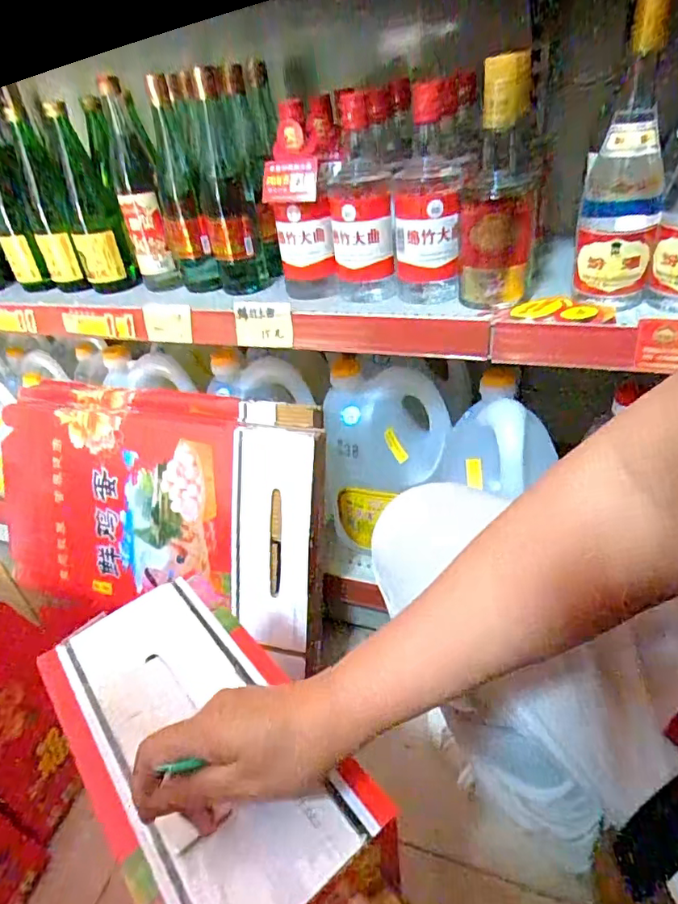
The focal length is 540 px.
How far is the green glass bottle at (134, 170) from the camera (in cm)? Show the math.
Opposite edges: (109, 74), (161, 291)
Real span ~ 31.1 cm
Span in the image = sqrt((161 - 109)**2 + (291 - 74)**2) = 223 px
Distance = focal length * real span / span in the image = 540 * 31.1 / 223 = 75.3 cm
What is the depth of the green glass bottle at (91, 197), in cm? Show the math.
Opposite edges: (58, 101), (116, 292)
Real span ~ 28.5 cm
Span in the image = sqrt((116 - 58)**2 + (292 - 101)**2) = 200 px
Distance = focal length * real span / span in the image = 540 * 28.5 / 200 = 77.0 cm
